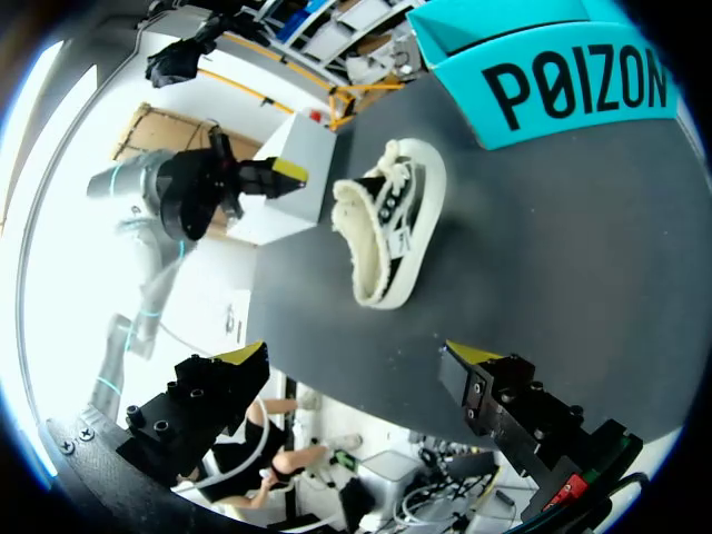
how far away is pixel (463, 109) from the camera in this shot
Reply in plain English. From the look of it, pixel (463, 109) is 21.2 centimetres from the camera.
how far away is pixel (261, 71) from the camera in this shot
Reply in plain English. From the look of it, pixel (261, 71) is 144.3 centimetres from the camera.
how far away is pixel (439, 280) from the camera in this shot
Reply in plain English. From the look of it, pixel (439, 280) is 28.8 centimetres from the camera.
